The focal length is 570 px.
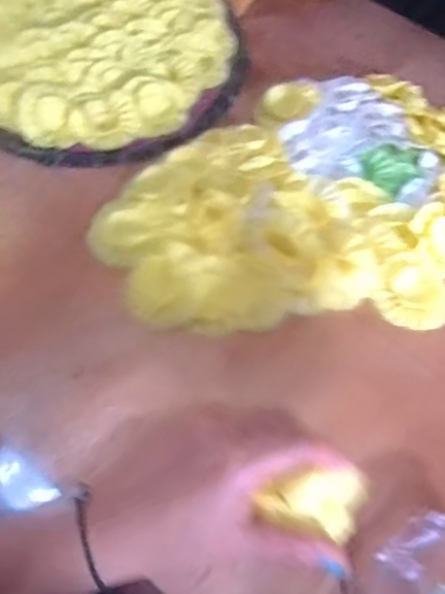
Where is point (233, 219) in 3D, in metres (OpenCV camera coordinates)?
(0.010, -0.071, 0.522)

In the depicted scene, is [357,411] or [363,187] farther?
[363,187]

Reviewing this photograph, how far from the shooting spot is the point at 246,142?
0.561 meters

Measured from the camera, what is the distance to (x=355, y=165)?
57.6cm

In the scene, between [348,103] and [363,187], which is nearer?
[363,187]

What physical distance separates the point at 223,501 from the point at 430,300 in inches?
11.00

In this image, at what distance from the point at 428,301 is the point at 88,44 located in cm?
44.7

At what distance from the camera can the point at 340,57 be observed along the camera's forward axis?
66.1 centimetres

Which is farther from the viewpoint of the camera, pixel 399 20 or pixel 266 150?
pixel 399 20

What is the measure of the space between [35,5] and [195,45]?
191 millimetres

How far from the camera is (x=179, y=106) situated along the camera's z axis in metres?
0.595

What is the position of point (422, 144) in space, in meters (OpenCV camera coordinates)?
(0.205, -0.156, 0.584)

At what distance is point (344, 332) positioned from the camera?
19.30 inches

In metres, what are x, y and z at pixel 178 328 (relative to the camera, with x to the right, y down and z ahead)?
(-0.036, 0.026, 0.475)

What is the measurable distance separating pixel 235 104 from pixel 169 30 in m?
0.124

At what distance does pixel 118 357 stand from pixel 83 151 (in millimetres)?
228

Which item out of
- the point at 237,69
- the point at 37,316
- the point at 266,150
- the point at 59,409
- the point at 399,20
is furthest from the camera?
the point at 399,20

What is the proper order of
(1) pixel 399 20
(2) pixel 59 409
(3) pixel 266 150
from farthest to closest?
(1) pixel 399 20 → (3) pixel 266 150 → (2) pixel 59 409

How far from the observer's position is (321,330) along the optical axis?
1.608 feet

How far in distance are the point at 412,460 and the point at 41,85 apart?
0.498 m

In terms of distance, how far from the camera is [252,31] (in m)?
0.639

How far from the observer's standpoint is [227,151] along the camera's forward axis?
0.560 m

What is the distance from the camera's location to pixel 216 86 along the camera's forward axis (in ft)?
1.994
